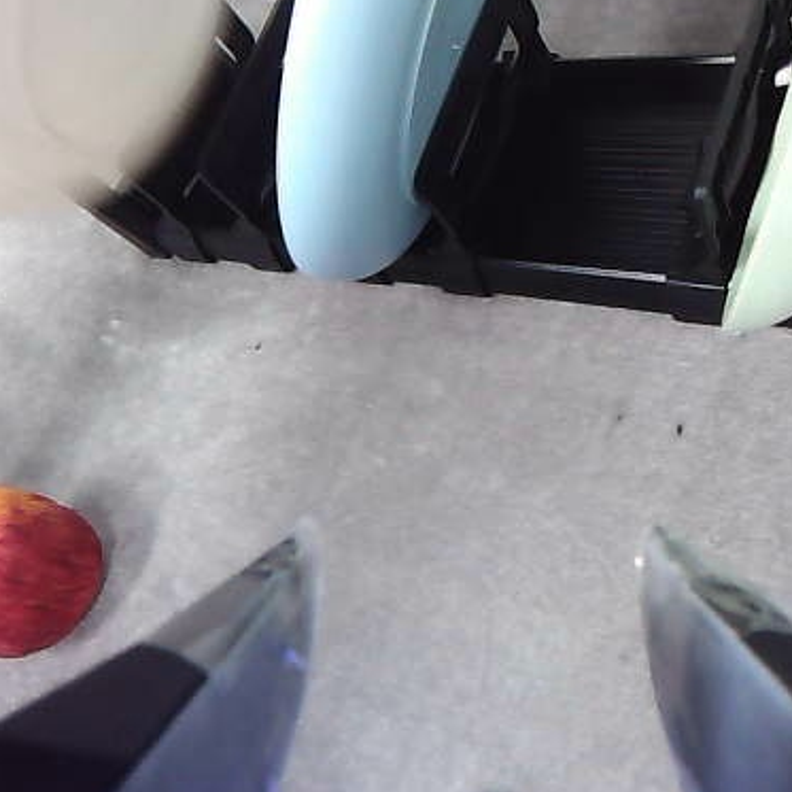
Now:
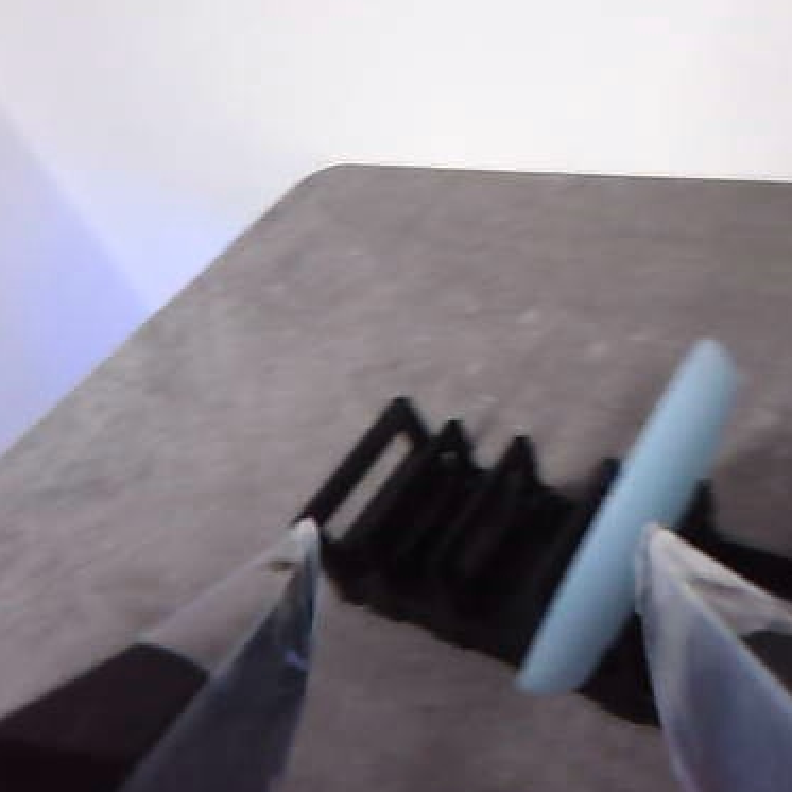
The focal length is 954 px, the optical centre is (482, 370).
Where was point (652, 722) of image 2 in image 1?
[502, 290]
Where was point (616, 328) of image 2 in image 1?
out of view
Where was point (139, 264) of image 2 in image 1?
out of view
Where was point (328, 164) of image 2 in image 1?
out of view
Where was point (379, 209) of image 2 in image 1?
out of view
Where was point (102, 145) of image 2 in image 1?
out of view
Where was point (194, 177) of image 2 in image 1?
out of view
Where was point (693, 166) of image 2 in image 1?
out of view
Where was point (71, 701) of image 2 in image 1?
on the gripper
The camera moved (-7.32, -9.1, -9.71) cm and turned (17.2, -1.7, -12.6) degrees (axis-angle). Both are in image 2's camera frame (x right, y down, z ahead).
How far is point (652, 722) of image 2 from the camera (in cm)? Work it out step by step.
Same point in image 1: (502, 290)
Lens distortion: small
Corrected for the turn = (502, 290) rotated by (-17.2, 1.7, 12.6) degrees = (516, 587)
Parallax in x = 516 - 652 = -136 px
Pixels from centre = 516 - 482 = 34 px
Depth = (focal length * move right - pixels from centre * move ahead) / parallax = (954 * (-7.32) - 34 * (-9.71)) / (-136) = (-6983.28 - (-330.14)) / (-136) = -6653.14 / (-136) = 48.9 cm
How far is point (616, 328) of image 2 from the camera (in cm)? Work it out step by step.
Same point in image 1: out of view, so can't triangulate
Depth ~ 73.7 cm
